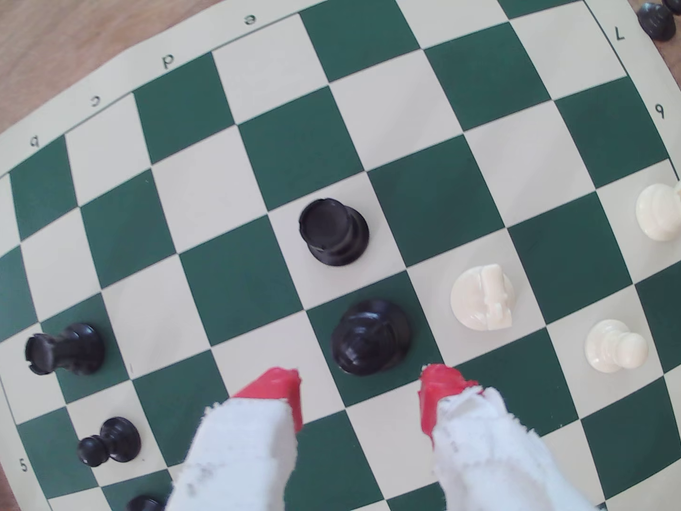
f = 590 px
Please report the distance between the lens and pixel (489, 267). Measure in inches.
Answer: 6.4 in
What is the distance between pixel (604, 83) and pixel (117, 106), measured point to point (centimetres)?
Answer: 19.6 cm
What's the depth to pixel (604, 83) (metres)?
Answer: 0.196 m
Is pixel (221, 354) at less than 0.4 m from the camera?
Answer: Yes
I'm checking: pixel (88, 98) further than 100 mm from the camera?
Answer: Yes
